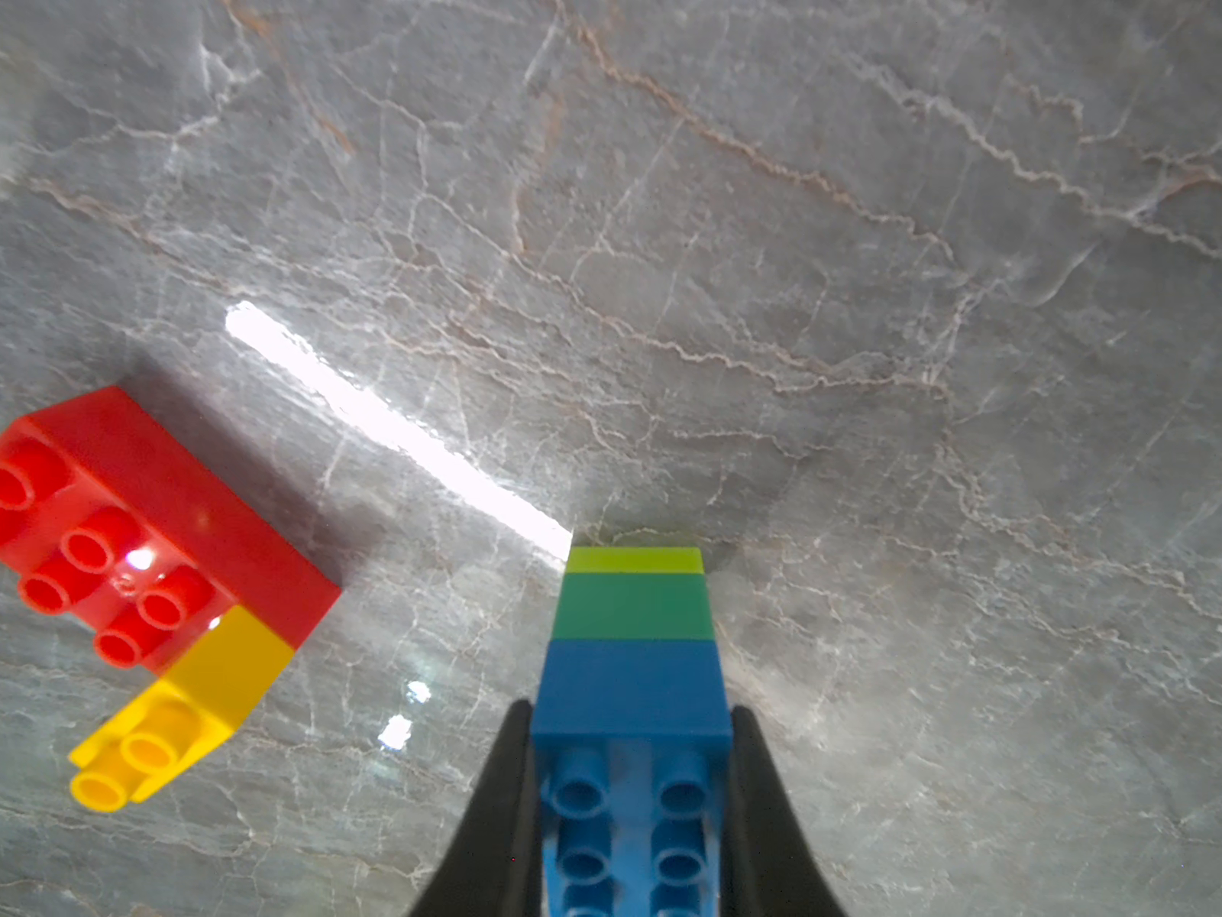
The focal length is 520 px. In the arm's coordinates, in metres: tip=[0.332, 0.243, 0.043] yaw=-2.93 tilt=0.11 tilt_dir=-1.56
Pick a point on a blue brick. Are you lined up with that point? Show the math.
Blue brick: pixel (631, 683)
Where the gripper would land: (627, 739)
Gap right in the image: about 0.000 m
Gap up in the image: about 0.013 m
Image right, in the arm's axes = (cos(yaw), sin(yaw)) = (cos(-2.93), sin(-2.93)) = (-0.978, -0.210)
Image up, in the arm's axes = (-sin(yaw), cos(yaw)) = (0.210, -0.978)
Move = gap right * image right + gap up * image up = 0.000 * (-0.978, -0.210) + 0.013 * (0.210, -0.978) = (0.003, -0.013) m
Goal = tip + move = (0.332, 0.243) + (0.003, -0.013) = (0.335, 0.230) m
Distance to move = sqrt(0.003^2 + (-0.013)^2) = 0.013 m
Lined up (within 0.02 m)? 0.013 < 0.02, so yes
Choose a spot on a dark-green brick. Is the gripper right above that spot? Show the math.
Dark-green brick: pixel (631, 607)
Where the gripper would land: (627, 739)
Gap right in the image: about 0.001 m
Gap up in the image: about 0.015 m
Image right, in the arm's axes = (cos(yaw), sin(yaw)) = (cos(-2.93), sin(-2.93)) = (-0.978, -0.210)
Image up, in the arm's axes = (-sin(yaw), cos(yaw)) = (0.210, -0.978)
Move = gap right * image right + gap up * image up = 0.001 * (-0.978, -0.210) + 0.015 * (0.210, -0.978) = (0.002, -0.015) m
Goal = tip + move = (0.332, 0.243) + (0.002, -0.015) = (0.334, 0.228) m
Distance to move = sqrt(0.002^2 + (-0.015)^2) = 0.015 m
Lined up (within 0.02 m)? 0.015 < 0.02, so yes
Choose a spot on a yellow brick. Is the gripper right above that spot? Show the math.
Yellow brick: pixel (198, 700)
Where the gripper would land: (627, 739)
Gap right in the image: about -0.080 m
Gap up in the image: about 0.006 m
Image right, in the arm's axes = (cos(yaw), sin(yaw)) = (cos(-2.93), sin(-2.93)) = (-0.978, -0.210)
Image up, in the arm's axes = (-sin(yaw), cos(yaw)) = (0.210, -0.978)
Move = gap right * image right + gap up * image up = -0.080 * (-0.978, -0.210) + 0.006 * (0.210, -0.978) = (0.080, 0.011) m
Goal = tip + move = (0.332, 0.243) + (0.080, 0.011) = (0.412, 0.254) m
Distance to move = sqrt(0.080^2 + 0.011^2) = 0.081 m
Lined up (within 0.02 m)? 0.081 >= 0.02, so no
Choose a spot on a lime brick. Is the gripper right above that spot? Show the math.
Lime brick: pixel (635, 560)
Where the gripper would land: (627, 739)
Gap right in the image: about 0.002 m
Gap up in the image: about 0.016 m
Image right, in the arm's axes = (cos(yaw), sin(yaw)) = (cos(-2.93), sin(-2.93)) = (-0.978, -0.210)
Image up, in the arm's axes = (-sin(yaw), cos(yaw)) = (0.210, -0.978)
Move = gap right * image right + gap up * image up = 0.002 * (-0.978, -0.210) + 0.016 * (0.210, -0.978) = (0.001, -0.016) m
Goal = tip + move = (0.332, 0.243) + (0.001, -0.016) = (0.333, 0.227) m
Distance to move = sqrt(0.001^2 + (-0.016)^2) = 0.016 m
Lined up (within 0.02 m)? 0.016 < 0.02, so yes
